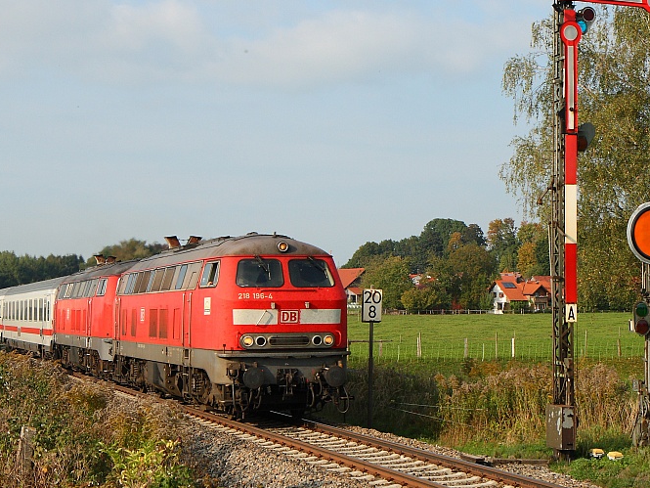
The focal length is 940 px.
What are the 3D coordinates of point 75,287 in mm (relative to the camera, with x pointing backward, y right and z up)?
(-30483, -7950, -1370)

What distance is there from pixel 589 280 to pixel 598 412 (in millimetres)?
15401

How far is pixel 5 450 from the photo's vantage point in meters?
8.98

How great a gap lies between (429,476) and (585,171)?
66.5 feet

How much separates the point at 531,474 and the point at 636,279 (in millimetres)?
19637

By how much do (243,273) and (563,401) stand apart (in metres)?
5.90

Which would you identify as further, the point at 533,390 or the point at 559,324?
the point at 533,390

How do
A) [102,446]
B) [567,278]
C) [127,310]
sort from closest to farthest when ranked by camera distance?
[102,446]
[567,278]
[127,310]

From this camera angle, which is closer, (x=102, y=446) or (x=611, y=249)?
(x=102, y=446)

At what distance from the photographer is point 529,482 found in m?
11.0

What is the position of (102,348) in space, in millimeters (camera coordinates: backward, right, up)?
(-25923, -6044, -2837)

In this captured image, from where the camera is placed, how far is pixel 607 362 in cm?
3508

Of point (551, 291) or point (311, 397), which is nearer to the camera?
point (551, 291)

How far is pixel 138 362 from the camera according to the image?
75.2 ft

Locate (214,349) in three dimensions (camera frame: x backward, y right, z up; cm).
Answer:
(-1650, -191, -183)

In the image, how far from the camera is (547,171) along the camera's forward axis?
3159cm

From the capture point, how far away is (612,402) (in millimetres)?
16045

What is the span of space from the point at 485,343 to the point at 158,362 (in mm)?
33128

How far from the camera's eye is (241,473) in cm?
1257

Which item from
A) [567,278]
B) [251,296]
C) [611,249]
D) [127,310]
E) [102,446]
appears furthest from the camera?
[611,249]

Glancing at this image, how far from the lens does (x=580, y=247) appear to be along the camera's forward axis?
3149 cm

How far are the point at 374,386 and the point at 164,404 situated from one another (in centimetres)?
748

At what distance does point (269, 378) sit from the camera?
631 inches
